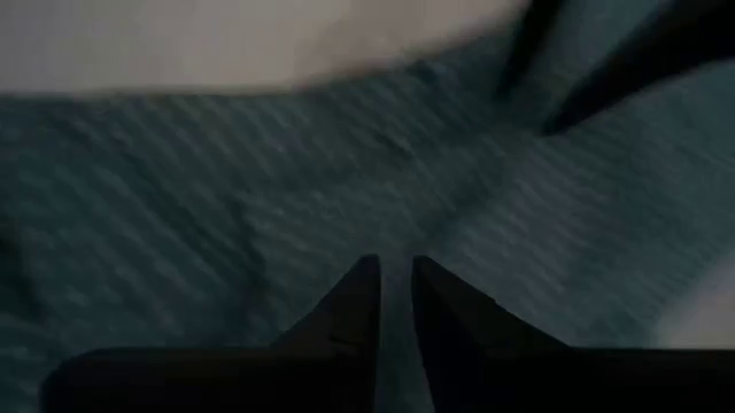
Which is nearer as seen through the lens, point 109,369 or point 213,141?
point 109,369

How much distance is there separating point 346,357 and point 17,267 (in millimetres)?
148

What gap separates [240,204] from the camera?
15.6cm

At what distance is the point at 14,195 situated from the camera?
5.18 inches

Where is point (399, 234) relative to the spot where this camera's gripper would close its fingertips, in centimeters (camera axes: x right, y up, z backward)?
(0.3, 0.8, -6.3)

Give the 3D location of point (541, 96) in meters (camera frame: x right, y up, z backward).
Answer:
(0.093, 0.062, -0.201)

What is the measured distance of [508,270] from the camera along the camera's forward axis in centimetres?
18.5

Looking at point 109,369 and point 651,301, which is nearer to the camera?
point 109,369

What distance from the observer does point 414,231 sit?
0.574ft

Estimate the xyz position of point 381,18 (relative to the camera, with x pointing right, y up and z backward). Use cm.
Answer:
(0.6, 9.8, -19.0)

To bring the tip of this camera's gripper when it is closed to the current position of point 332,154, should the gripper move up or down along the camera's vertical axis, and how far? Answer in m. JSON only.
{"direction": "up", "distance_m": 0.045}

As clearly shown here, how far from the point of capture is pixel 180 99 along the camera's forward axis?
154 mm

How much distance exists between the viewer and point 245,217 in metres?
0.156

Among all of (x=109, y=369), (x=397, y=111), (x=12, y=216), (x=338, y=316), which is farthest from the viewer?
(x=397, y=111)

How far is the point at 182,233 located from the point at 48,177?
5.0 cm

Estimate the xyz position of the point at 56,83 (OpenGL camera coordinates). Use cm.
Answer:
(-12.0, 4.9, -14.1)

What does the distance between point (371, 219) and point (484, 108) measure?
0.282 feet

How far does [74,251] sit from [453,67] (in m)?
0.185

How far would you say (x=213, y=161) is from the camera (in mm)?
156

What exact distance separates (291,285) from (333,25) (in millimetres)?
125

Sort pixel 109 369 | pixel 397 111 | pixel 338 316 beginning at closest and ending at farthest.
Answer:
1. pixel 109 369
2. pixel 338 316
3. pixel 397 111

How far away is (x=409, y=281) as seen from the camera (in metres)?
0.170

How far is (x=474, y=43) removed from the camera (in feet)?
0.651

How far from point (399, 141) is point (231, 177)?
0.079 meters

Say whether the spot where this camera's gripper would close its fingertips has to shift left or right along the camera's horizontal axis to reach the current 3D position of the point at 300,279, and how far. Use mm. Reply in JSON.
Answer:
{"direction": "left", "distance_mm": 40}

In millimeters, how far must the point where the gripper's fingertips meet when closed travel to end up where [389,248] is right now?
61
